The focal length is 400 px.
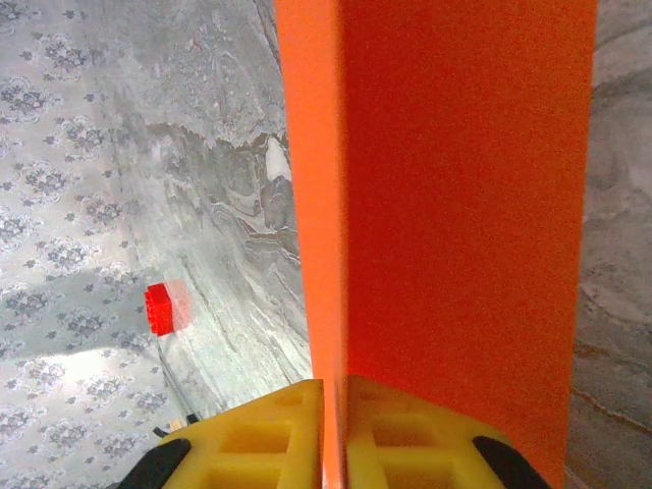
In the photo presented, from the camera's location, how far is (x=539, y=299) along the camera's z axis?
7.7 cm

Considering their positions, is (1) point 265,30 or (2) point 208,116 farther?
(2) point 208,116

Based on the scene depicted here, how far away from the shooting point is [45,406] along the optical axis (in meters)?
0.61

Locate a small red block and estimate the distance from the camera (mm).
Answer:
(159, 310), 458 mm

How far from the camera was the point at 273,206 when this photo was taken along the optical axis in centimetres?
17.3

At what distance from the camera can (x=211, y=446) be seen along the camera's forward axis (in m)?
0.06

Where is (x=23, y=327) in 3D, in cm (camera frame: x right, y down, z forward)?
(-44.7, 12.2, 57.9)

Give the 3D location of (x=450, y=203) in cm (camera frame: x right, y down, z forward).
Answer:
(2.7, -0.9, 8.7)

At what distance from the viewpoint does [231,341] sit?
0.28 m

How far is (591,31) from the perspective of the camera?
62 millimetres

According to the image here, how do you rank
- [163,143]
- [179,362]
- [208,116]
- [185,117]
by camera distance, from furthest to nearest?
[179,362] → [163,143] → [185,117] → [208,116]

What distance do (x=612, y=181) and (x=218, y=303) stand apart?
0.854 ft

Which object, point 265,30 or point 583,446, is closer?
point 583,446

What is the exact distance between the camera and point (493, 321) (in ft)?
0.28

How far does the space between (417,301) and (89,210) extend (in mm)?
646

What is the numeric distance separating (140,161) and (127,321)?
35.0 centimetres

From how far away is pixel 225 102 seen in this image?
0.19 m

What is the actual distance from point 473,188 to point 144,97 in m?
0.33
